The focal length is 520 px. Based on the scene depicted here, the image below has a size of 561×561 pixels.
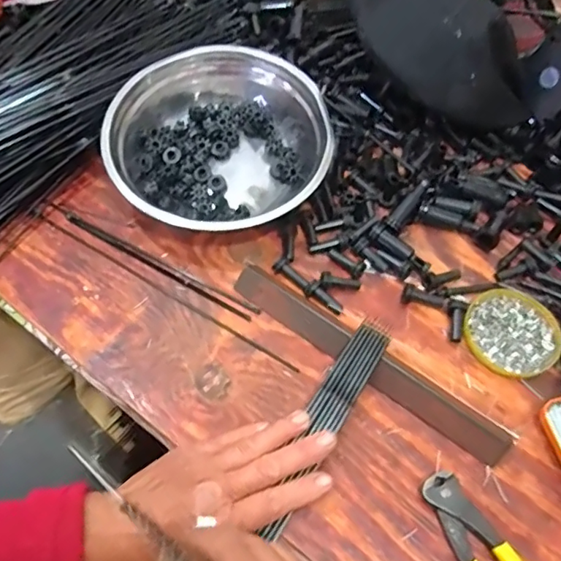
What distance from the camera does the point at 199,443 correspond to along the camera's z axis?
0.402 m

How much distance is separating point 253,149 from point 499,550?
43.8cm

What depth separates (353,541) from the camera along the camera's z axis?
384 millimetres

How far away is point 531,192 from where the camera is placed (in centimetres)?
56.9

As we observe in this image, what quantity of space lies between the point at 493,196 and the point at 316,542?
38.2cm

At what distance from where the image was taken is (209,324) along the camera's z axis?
1.558 feet

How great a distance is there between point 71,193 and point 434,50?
410 millimetres

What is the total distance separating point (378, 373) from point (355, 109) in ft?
1.095

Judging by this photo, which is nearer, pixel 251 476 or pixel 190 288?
pixel 251 476

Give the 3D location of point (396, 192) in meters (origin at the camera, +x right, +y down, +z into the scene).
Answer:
(0.123, -0.093, 0.553)

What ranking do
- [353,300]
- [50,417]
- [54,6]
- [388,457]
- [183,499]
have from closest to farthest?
[183,499], [388,457], [353,300], [54,6], [50,417]

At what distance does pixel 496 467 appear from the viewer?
1.366ft

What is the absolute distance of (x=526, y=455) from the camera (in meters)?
0.425

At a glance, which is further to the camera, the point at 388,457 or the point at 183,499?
the point at 388,457

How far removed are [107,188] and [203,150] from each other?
110mm

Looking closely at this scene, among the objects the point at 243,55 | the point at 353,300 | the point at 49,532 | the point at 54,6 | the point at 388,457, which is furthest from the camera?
the point at 54,6

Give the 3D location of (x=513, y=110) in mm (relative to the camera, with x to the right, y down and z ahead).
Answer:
(260, -190, 584)

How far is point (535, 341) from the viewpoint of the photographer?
475mm

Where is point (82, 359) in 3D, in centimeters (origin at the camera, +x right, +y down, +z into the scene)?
(-17.2, 6.9, 45.5)

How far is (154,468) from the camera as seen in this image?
38.3 centimetres

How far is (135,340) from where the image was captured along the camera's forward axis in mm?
459

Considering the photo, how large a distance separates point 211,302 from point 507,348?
0.272m

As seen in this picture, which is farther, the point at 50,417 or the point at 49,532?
the point at 50,417
